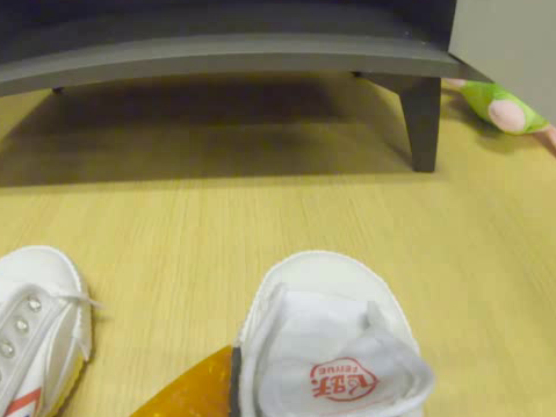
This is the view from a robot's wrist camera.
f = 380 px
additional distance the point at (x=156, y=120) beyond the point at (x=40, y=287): 24 cm
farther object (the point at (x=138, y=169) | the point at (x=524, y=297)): The point at (x=138, y=169)
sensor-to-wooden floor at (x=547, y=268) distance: 24 cm
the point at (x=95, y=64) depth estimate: 22 cm
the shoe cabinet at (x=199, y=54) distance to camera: 23 cm
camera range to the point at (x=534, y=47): 15 cm
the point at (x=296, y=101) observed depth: 43 cm
